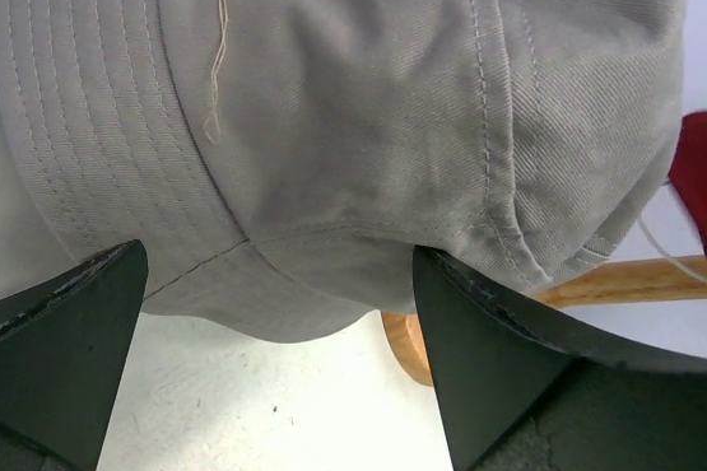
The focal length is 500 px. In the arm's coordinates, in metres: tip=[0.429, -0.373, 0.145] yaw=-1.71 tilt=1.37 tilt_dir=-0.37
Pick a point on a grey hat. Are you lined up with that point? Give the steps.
Grey hat: pixel (326, 74)
Where the gripper would land if it went straight down: (281, 251)
Offset right in the image ~ -0.027 m (as if seen from straight overhead; perspective puts the point's pixel right of the landing spot)
Offset up in the image ~ 0.031 m
Image right, in the arm's axes = (cos(yaw), sin(yaw)) = (cos(-1.71), sin(-1.71)) = (-0.139, -0.990)
Image up, in the arm's axes = (-sin(yaw), cos(yaw)) = (0.990, -0.139)
Move = offset right * image right + offset up * image up = -0.027 * (-0.139, -0.990) + 0.031 * (0.990, -0.139) = (0.034, 0.022) m
Target = tip + move = (0.429, -0.373) + (0.034, 0.022) = (0.463, -0.351) m
Distance to move = sqrt(0.034**2 + 0.022**2) = 0.040 m
Lined up (within 0.02 m)? 0.040 >= 0.02, so no
